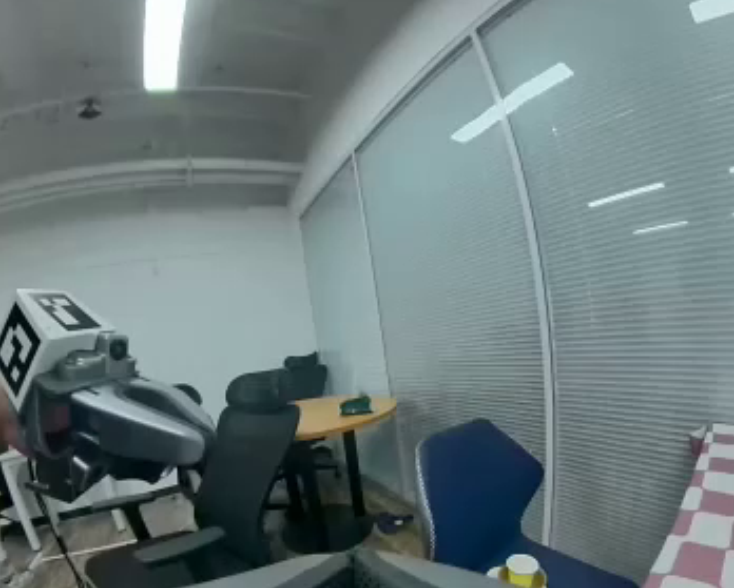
cup in frame	YES.
which farther the point at x=91, y=188 or the point at x=551, y=371	The point at x=91, y=188.
the black office chair seen at x=243, y=464–the point at x=427, y=334 distance	112.6 cm.
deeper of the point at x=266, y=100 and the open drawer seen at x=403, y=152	Not found.
